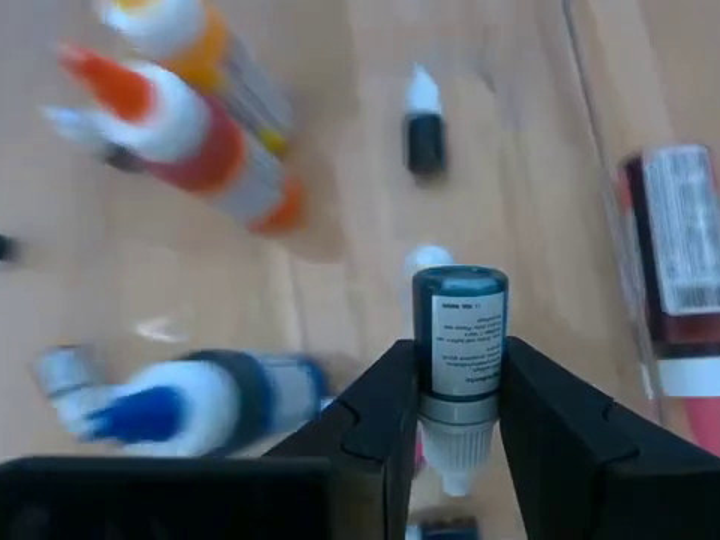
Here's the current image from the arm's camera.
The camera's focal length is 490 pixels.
Q: What's the z-distance of the spot at pixel 635,33 from the camera in cm? Roughly is fine. Spell it out.
A: twenty-three centimetres
Q: If I'm looking through this camera, how far away is the spot at pixel 21,239 in cm? Roughly is fine. Spell it out.
A: twenty-eight centimetres
Q: Which of the spot at pixel 273,107 and the spot at pixel 33,180 is the camera farther from?
A: the spot at pixel 33,180
Q: Between the spot at pixel 33,180 and the spot at pixel 21,239, what's the distance in cm? Roughly is fine. Spell it out.
A: three centimetres
Q: How far from the spot at pixel 273,107 is the spot at pixel 545,368 in cm? Roughly is fine. Spell it out.
A: nineteen centimetres
Q: Find the distance between the spot at pixel 609,339 and the camera. Give it in cm. Roughly is fine. Spell it out.
A: twenty centimetres
Q: As seen in the photo, which lies farther from the camera: the spot at pixel 545,368 or the spot at pixel 206,273?
A: the spot at pixel 206,273
